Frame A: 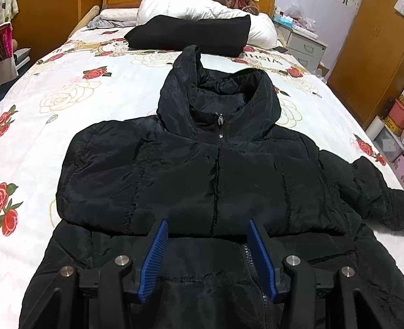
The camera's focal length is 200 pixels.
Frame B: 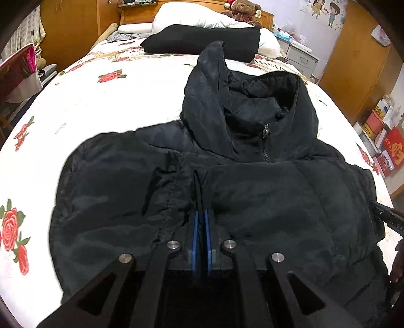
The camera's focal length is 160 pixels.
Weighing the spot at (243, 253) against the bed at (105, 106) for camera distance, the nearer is the spot at (243, 253).
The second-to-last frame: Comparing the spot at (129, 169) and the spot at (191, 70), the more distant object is the spot at (191, 70).
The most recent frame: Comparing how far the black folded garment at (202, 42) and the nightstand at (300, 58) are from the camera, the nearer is the black folded garment.
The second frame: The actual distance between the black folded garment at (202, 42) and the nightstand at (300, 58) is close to 106.2 centimetres.
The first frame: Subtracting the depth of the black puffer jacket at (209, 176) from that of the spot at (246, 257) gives -5.0 centimetres.
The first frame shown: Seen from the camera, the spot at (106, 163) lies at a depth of 22.5 centimetres.
